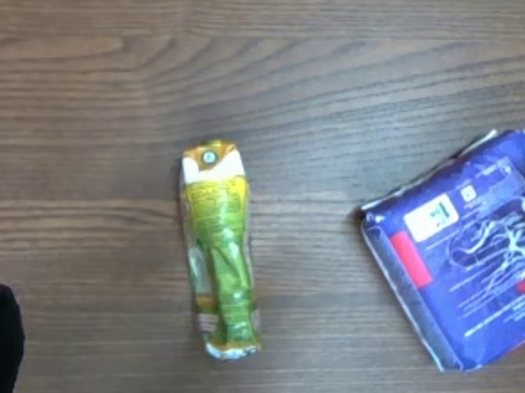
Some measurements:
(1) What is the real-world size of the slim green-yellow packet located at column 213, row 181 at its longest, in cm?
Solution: ~13 cm.
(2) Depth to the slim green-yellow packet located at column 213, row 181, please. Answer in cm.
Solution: ~38 cm.
